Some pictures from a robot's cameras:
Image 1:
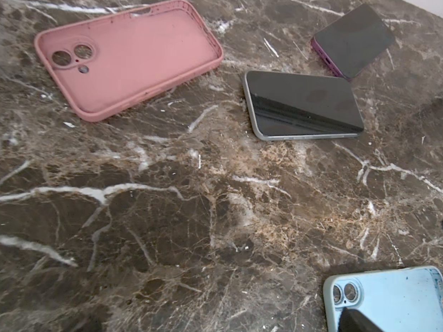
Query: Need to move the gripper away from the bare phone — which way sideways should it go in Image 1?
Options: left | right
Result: left
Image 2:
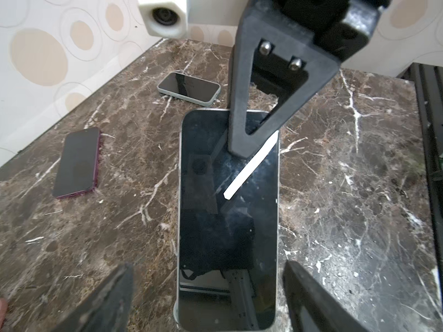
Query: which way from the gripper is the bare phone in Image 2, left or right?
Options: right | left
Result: left
